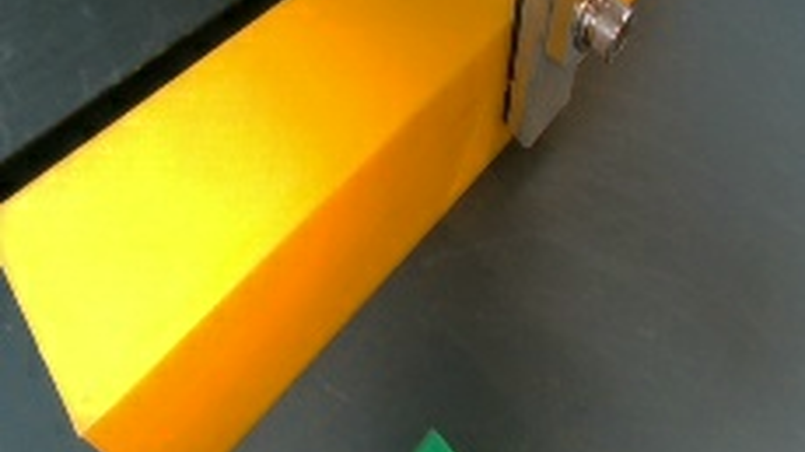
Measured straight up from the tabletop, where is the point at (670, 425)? 0.000 m.
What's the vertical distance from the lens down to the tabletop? 0.113 m.
